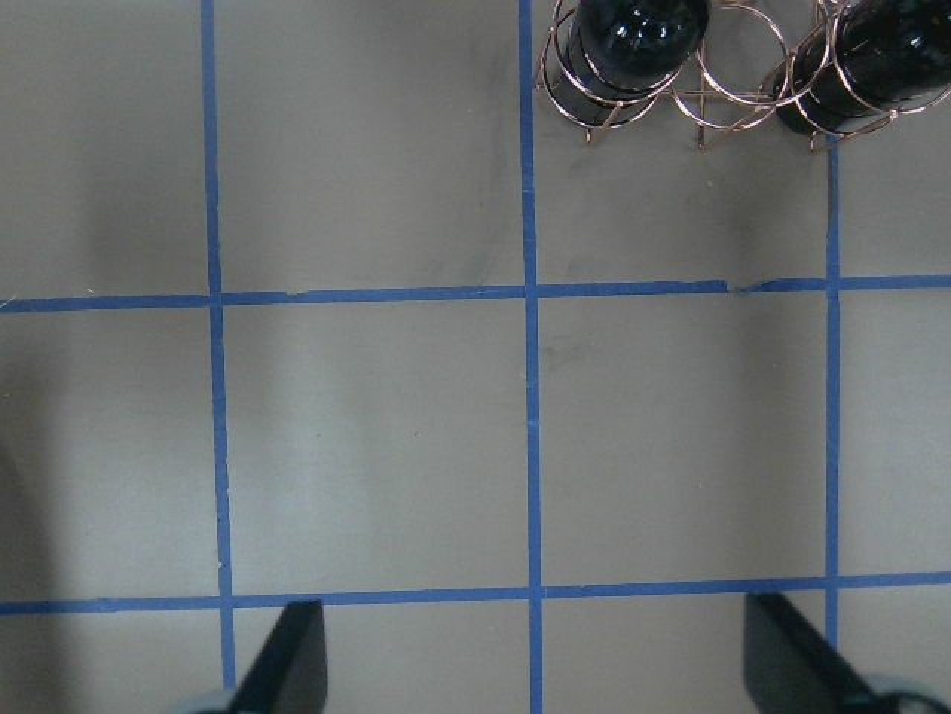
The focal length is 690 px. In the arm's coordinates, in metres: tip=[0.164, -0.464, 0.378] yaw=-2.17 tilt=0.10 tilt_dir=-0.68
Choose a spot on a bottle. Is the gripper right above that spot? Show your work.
Bottle: pixel (893, 43)
Going straight down, the gripper lands at: (492, 434)
Offset right in the picture ≈ 0.221 m
Offset up in the picture ≈ 0.231 m
Picture right, in the arm's axes = (cos(yaw), sin(yaw)) = (cos(-2.17), sin(-2.17)) = (-0.564, -0.826)
Picture up, in the arm's axes = (-sin(yaw), cos(yaw)) = (0.826, -0.564)
Move = offset right × picture right + offset up × picture up = 0.221 × (-0.564, -0.826) + 0.231 × (0.826, -0.564) = (0.066, -0.313) m
New position = tip + move = (0.164, -0.464) + (0.066, -0.313) = (0.230, -0.777) m
Distance to move = √(0.066² + (-0.313)²) = 0.320 m
Lined up (within 0.02 m)? 0.320 ≥ 0.02, so no
